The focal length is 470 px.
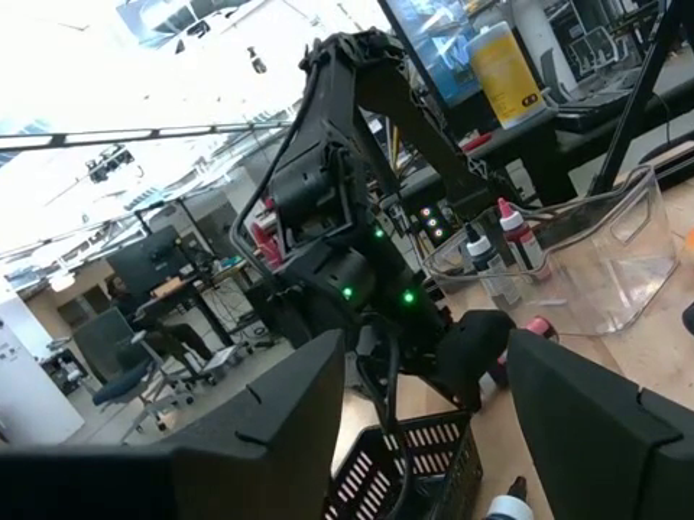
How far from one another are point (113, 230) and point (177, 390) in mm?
1876

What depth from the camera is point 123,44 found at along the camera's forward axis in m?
4.21

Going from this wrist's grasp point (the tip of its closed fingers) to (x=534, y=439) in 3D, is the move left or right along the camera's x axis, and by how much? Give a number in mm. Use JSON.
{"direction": "right", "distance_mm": 18}

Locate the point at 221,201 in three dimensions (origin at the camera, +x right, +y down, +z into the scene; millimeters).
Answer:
(-1305, -618, 5070)

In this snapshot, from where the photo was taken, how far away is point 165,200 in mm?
4958

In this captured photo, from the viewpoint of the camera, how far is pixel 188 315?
424.5 cm

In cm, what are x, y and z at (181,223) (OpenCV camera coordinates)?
(-169.1, -37.9, 497.7)

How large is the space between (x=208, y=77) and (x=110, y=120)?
100.4 centimetres

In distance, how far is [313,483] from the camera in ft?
0.25

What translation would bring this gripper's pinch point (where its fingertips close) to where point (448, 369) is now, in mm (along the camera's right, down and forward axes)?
(61, 65, 253)

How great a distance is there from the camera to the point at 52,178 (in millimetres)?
4720

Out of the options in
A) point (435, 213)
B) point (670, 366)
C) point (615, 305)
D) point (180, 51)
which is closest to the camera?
point (670, 366)

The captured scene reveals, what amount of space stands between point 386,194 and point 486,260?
2.331ft

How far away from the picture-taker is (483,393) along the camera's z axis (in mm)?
453

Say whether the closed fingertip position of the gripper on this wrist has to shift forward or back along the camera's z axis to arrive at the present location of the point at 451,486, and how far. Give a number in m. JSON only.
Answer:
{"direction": "forward", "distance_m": 0.194}

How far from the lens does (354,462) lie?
15.36 inches

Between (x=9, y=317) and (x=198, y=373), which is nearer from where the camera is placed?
(x=198, y=373)

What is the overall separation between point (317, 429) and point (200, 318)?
445.1 centimetres

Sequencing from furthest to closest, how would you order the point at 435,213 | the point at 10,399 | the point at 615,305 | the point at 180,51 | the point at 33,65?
1. the point at 180,51
2. the point at 10,399
3. the point at 33,65
4. the point at 435,213
5. the point at 615,305

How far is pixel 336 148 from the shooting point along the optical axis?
1.211 ft

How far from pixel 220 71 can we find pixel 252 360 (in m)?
2.85

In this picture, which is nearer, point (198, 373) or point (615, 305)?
point (615, 305)

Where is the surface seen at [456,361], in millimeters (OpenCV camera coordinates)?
(85, 78, 354)

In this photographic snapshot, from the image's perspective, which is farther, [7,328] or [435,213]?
[7,328]

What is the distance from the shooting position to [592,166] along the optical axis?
3.445ft

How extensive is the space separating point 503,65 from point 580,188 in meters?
0.35

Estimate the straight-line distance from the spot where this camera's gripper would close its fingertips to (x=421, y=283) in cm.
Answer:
30.6
